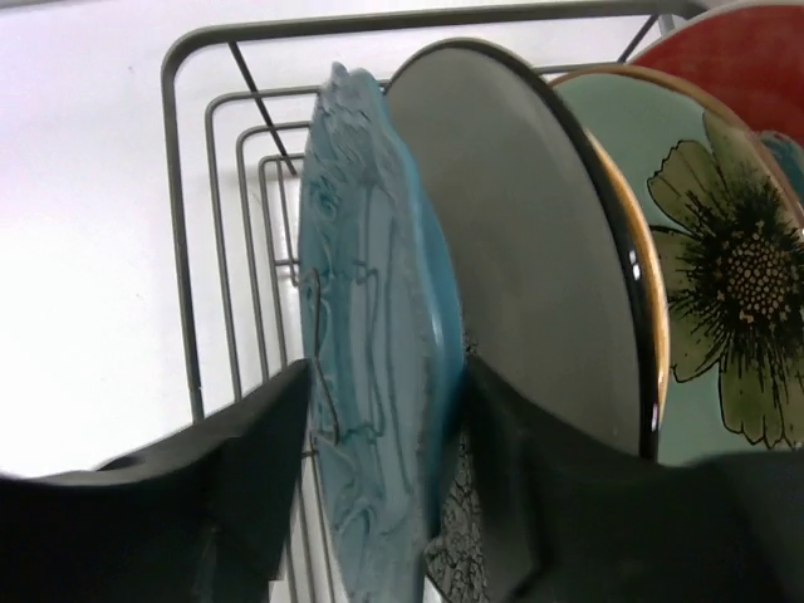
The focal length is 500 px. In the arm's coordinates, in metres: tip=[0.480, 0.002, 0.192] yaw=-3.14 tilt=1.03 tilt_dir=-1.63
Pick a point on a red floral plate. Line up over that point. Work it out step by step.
Red floral plate: at (741, 50)
Where the gripper would land: (387, 369)
Offset right in the picture ≈ 0.122 m
Offset up in the picture ≈ 0.108 m
Picture right, in the arm's axes = (cos(yaw), sin(yaw)) = (cos(-3.14), sin(-3.14)) = (-1.000, -0.002)
Picture up, in the arm's axes = (-sin(yaw), cos(yaw)) = (0.002, -1.000)
Move = offset right × picture right + offset up × picture up = 0.122 × (-1.000, -0.002) + 0.108 × (0.002, -1.000) = (-0.122, -0.108) m
Target = tip + move = (0.480, 0.002) + (-0.122, -0.108) = (0.358, -0.106) m
Length of the move = √((-0.122)² + (-0.108)²) = 0.163 m
Lined up before the move (within 0.02 m)? 0.163 ≥ 0.02, so no
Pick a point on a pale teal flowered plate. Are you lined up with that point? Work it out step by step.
Pale teal flowered plate: at (704, 250)
Where the gripper would land: (387, 369)
Offset right in the picture ≈ 0.105 m
Offset up in the picture ≈ 0.038 m
Picture right, in the arm's axes = (cos(yaw), sin(yaw)) = (cos(-3.14), sin(-3.14)) = (-1.000, -0.002)
Picture up, in the arm's axes = (-sin(yaw), cos(yaw)) = (0.002, -1.000)
Move = offset right × picture right + offset up × picture up = 0.105 × (-1.000, -0.002) + 0.038 × (0.002, -1.000) = (-0.105, -0.038) m
Target = tip + move = (0.480, 0.002) + (-0.105, -0.038) = (0.375, -0.036) m
Length of the move = √((-0.105)² + (-0.038)²) = 0.112 m
Lined up (within 0.02 m)? 0.112 ≥ 0.02, so no
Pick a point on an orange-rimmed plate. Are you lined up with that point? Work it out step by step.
Orange-rimmed plate: at (650, 277)
Where the gripper would land: (387, 369)
Offset right in the picture ≈ 0.056 m
Offset up in the picture ≈ 0.018 m
Picture right, in the arm's axes = (cos(yaw), sin(yaw)) = (cos(-3.14), sin(-3.14)) = (-1.000, -0.002)
Picture up, in the arm's axes = (-sin(yaw), cos(yaw)) = (0.002, -1.000)
Move = offset right × picture right + offset up × picture up = 0.056 × (-1.000, -0.002) + 0.018 × (0.002, -1.000) = (-0.056, -0.018) m
Target = tip + move = (0.480, 0.002) + (-0.056, -0.018) = (0.424, -0.016) m
Length of the move = √((-0.056)² + (-0.018)²) = 0.059 m
Lined up (within 0.02 m)? 0.059 ≥ 0.02, so no
